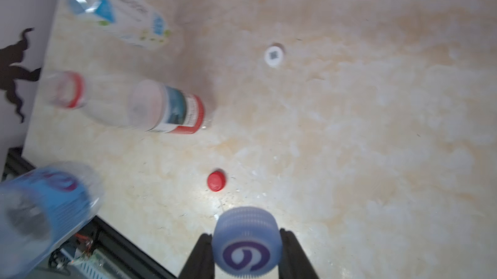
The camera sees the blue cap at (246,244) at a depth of 80 mm.
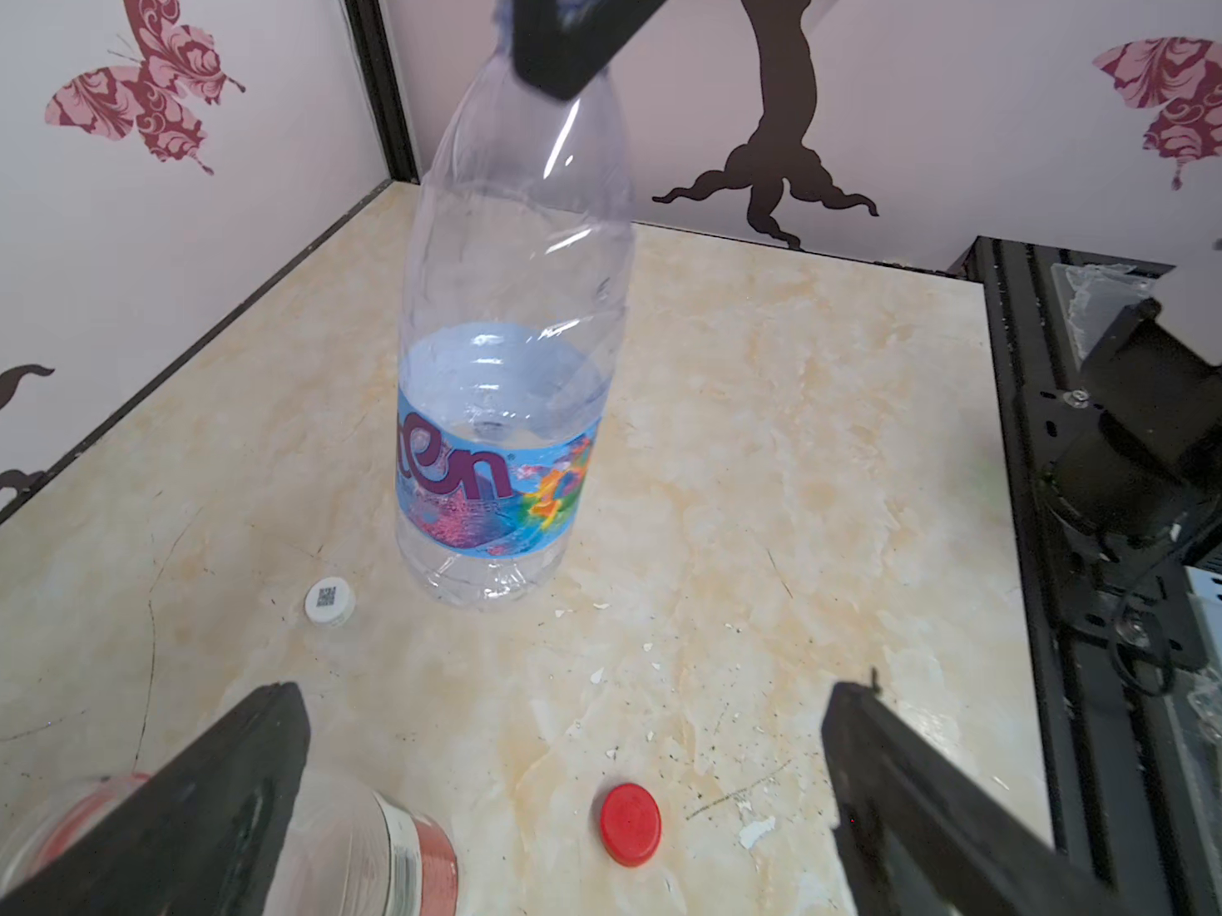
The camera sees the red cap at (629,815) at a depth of 277 mm.
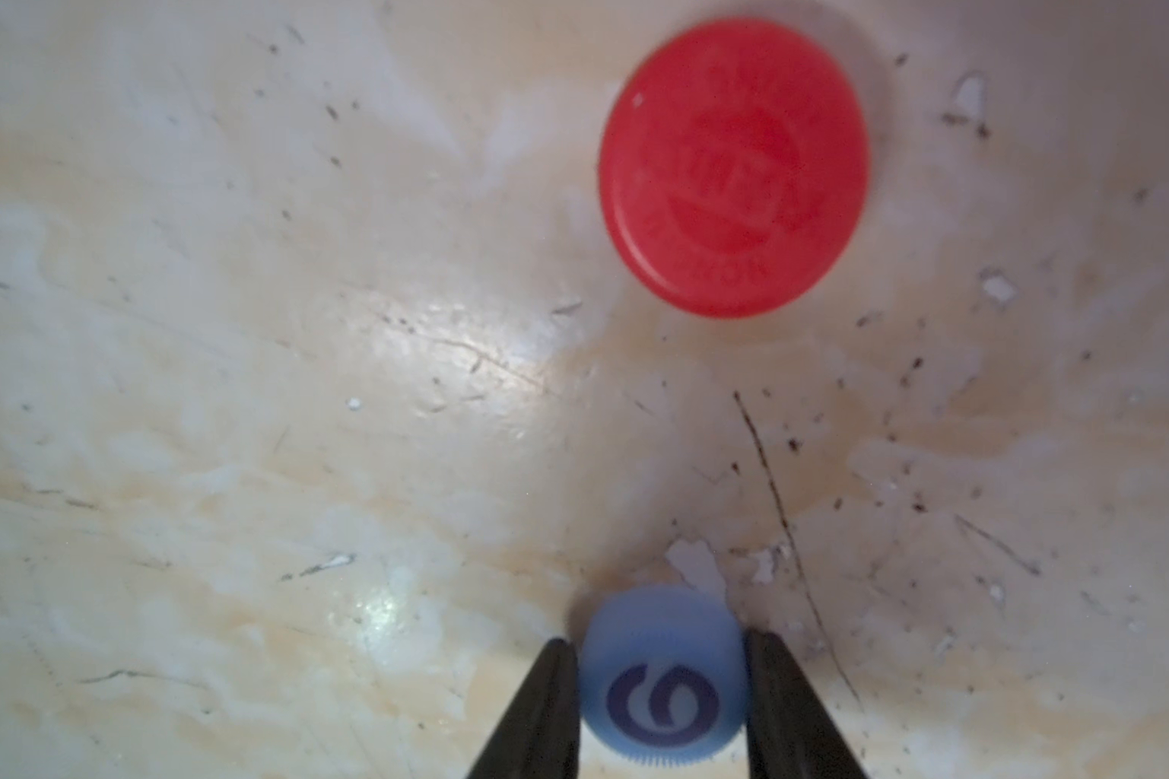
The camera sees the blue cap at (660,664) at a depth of 83 mm.
